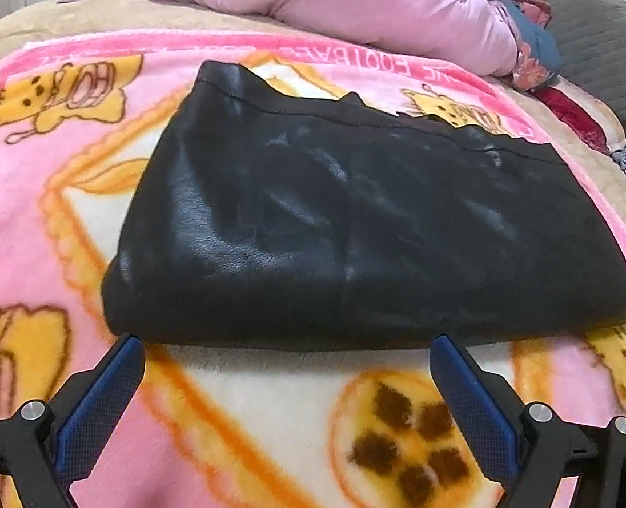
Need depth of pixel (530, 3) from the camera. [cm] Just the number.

103.6

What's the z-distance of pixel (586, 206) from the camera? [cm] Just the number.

29.5

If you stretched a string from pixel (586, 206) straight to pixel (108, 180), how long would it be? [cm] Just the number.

46.8

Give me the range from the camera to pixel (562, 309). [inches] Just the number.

8.3

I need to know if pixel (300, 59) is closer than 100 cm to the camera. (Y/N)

Y

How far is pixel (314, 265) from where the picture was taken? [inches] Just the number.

7.0

